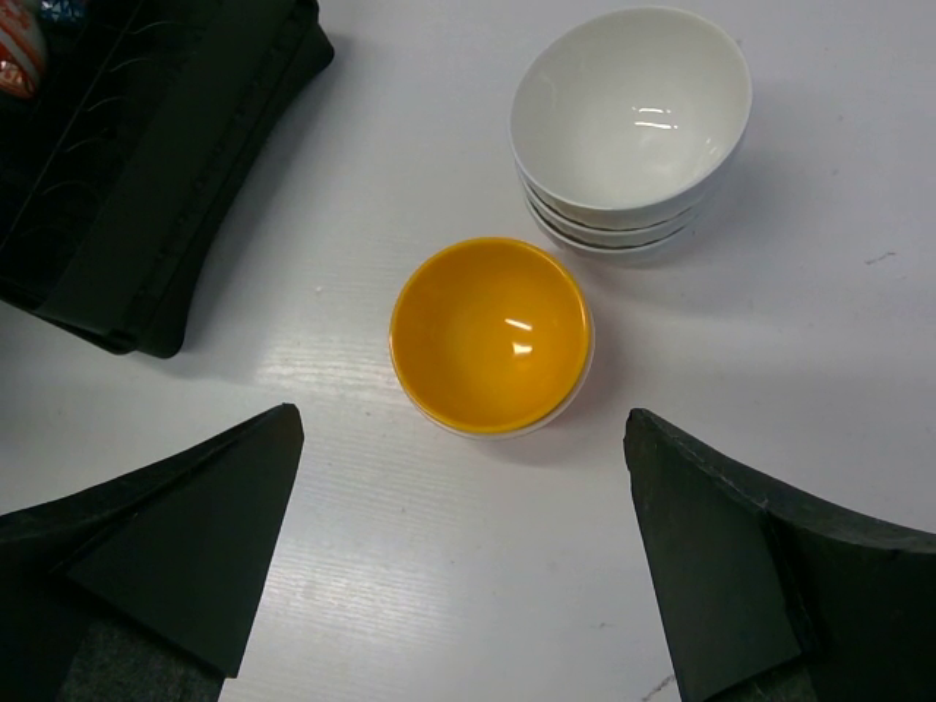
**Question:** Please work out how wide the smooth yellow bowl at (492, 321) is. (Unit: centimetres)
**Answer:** 11.1 centimetres

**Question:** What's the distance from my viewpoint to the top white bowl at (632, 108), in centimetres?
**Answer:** 31.9 centimetres

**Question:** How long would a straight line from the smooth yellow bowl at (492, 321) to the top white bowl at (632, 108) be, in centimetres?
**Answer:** 14.5 centimetres

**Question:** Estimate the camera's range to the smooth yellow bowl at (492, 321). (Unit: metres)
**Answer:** 0.355 metres

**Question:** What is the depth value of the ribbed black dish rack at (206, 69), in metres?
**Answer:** 0.362 metres

